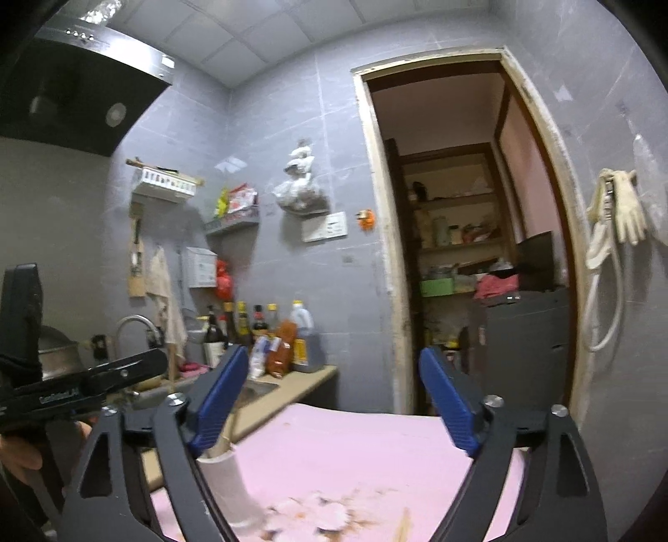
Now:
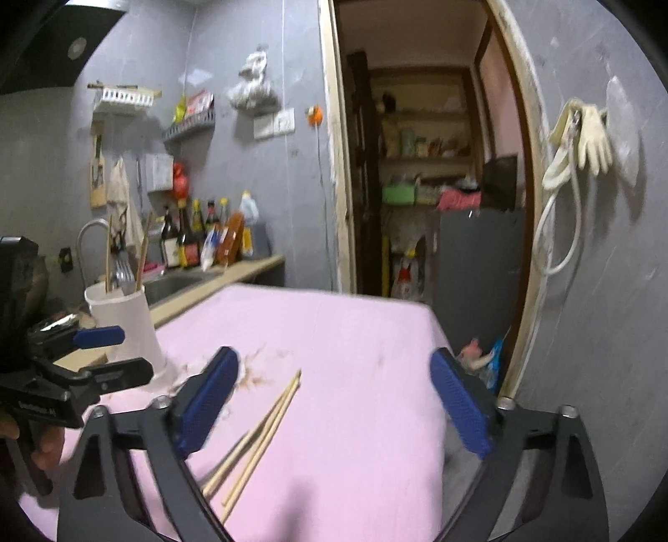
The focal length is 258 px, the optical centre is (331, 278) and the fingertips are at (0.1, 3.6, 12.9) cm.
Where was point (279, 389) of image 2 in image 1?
[390, 529]
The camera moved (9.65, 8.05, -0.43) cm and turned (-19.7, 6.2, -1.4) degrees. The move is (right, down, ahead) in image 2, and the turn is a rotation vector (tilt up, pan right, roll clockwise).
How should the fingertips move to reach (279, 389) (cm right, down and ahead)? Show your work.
In image 1: (390, 529)
Lens distortion: too large to triangulate
Depth by eye ~ 27.3 cm
Right of the camera ~ -6.0 cm
Down from the camera ~ 12.8 cm
Offset = (right, down, depth) - fingertips = (-6.0, 12.8, 27.3) - (0.1, 3.6, 12.9) = (-6.1, 9.2, 14.4) cm
Between the fingers? no
